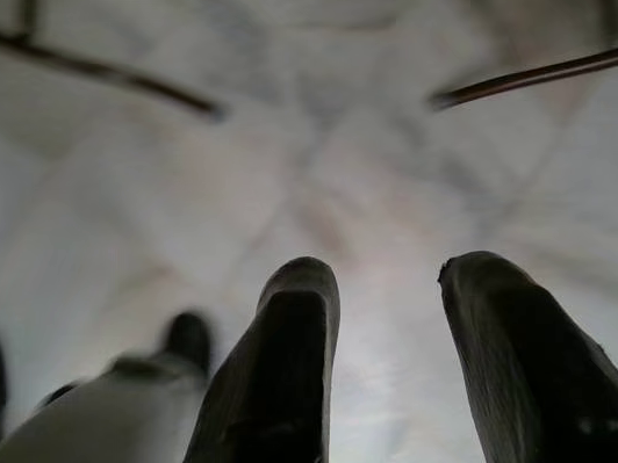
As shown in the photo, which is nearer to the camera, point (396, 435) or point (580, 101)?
point (396, 435)

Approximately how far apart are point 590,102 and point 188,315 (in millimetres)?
730

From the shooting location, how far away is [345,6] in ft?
2.50

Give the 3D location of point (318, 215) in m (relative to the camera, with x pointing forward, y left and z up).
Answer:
(0.663, -0.014, 0.023)

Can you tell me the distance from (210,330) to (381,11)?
57.0cm

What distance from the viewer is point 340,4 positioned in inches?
30.06

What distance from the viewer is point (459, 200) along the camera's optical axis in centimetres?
71.7

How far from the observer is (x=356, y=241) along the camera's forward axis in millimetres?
667

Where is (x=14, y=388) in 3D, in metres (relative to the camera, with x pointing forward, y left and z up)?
(0.595, 0.366, -0.195)

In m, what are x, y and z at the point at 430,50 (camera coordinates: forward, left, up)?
(0.758, -0.199, 0.297)

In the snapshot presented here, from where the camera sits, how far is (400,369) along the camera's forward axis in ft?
2.19

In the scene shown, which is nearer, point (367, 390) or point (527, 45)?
point (367, 390)

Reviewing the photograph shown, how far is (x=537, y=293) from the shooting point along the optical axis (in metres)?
0.07

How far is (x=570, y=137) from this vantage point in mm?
768

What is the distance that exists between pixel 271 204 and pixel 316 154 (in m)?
0.10

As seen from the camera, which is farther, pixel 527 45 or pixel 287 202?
pixel 527 45

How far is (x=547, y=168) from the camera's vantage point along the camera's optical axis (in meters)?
0.76

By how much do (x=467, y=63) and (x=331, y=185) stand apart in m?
0.32

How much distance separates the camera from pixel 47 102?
2.370 feet

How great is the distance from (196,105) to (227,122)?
5.6cm

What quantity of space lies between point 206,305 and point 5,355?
0.25m
